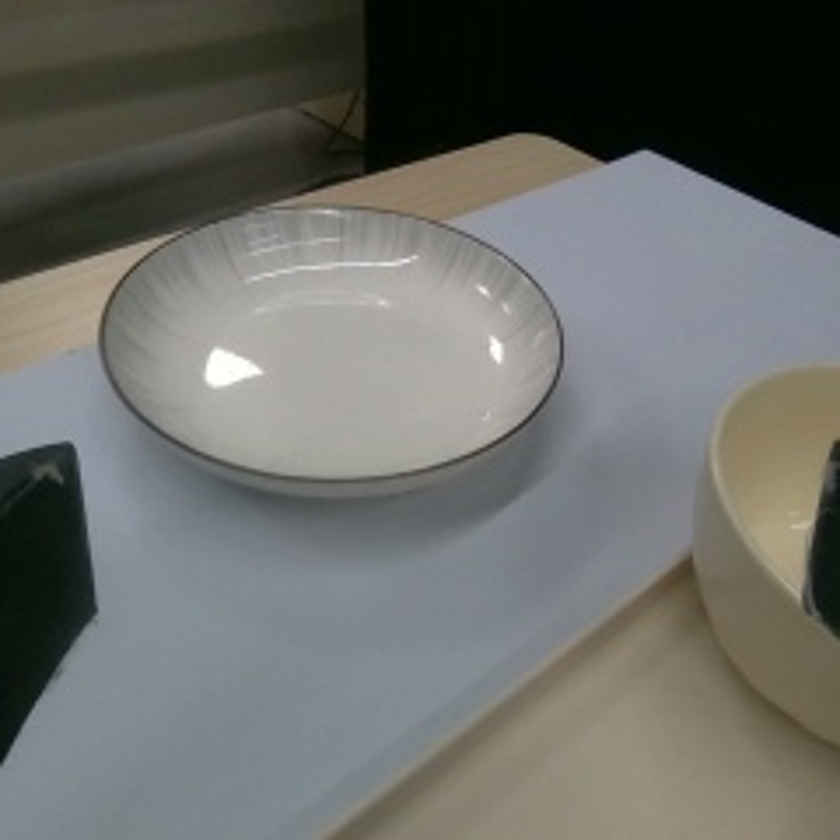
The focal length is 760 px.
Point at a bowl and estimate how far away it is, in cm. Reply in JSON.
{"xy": [330, 341], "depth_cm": 32.9}
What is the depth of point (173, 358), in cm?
30.8
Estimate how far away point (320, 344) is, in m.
0.33
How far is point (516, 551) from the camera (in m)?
0.26
